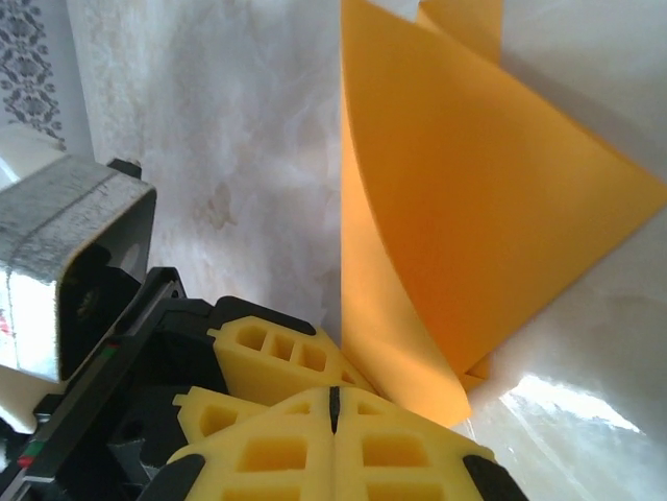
viewer distance to pixel (326, 346):
0.151 m
measured distance pixel (521, 159) to pixel (283, 49):
0.116 m
distance pixel (326, 346) to pixel (322, 81):
0.096 m
